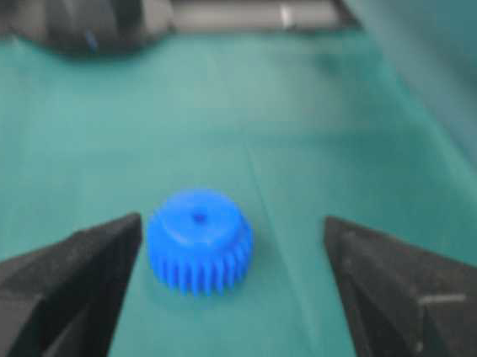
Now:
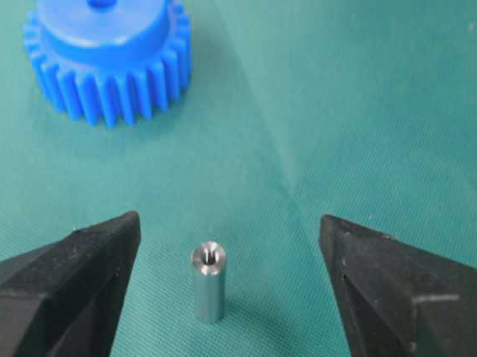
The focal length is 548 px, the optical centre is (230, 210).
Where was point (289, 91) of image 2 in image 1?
[315, 282]
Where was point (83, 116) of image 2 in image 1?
[177, 289]
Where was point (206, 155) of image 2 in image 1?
[258, 322]
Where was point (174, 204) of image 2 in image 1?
[236, 354]
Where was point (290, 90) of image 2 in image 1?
[316, 281]
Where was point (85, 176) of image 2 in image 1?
[178, 330]
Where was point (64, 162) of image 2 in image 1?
[164, 319]
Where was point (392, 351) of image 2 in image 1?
on the gripper
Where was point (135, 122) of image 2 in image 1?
[211, 295]
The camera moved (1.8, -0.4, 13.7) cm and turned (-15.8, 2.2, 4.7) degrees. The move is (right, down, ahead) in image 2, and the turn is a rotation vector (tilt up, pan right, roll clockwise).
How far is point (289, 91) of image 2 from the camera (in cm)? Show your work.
Match in image 1: (315, 282)
Lens distortion: small
Corrected for the turn = (315, 282) rotated by (15.8, -2.2, -4.7) degrees = (293, 124)
Disparity in y = 124 - 91 = 33 px
Pixels from centre = 124 - 210 = -86 px
Depth = (focal length × move down - pixels from centre × move ahead) / disparity = (548 × (-0.4) - (-86) × 13.7) / 33 = (-219.2 - (-1178.2)) / 33 = 959 / 33 = 29.1 cm
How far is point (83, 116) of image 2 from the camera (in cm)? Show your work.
Match in image 1: (177, 289)
Lens distortion: small
Corrected for the turn = (177, 289) rotated by (15.8, -2.2, -4.7) degrees = (156, 142)
Disparity in x = 156 - 83 = 73 px
Pixels from centre = 156 - 230 = -74 px
Depth = (focal length × move right - pixels from centre × move ahead) / disparity = (548 × 1.8 - (-74) × 13.7) / 73 = (986.4 - (-1013.8)) / 73 = 2000.2 / 73 = 27.4 cm
